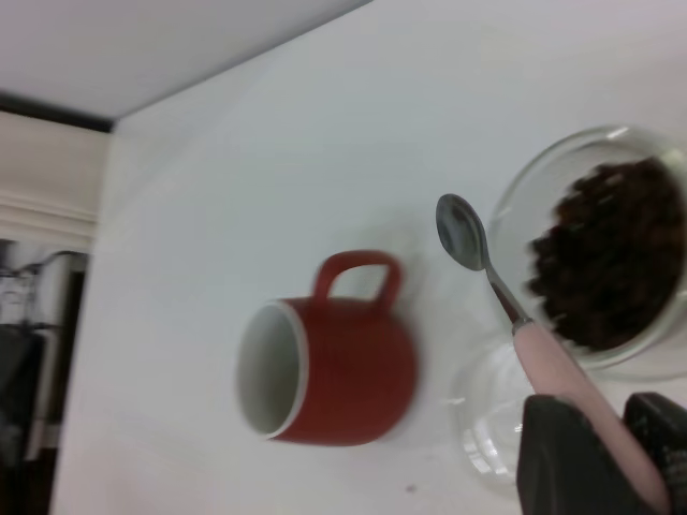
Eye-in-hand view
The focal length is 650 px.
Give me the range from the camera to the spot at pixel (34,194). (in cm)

Around 86.0 centimeters.

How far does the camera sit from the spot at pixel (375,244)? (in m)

Around 0.449 meters.

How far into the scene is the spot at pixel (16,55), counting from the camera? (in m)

Around 0.718 meters.

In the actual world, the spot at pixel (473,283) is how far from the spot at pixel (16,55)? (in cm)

Around 59.7 centimeters.

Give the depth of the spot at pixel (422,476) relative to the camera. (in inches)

Around 15.3 inches.

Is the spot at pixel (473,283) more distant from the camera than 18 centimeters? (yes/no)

Yes.

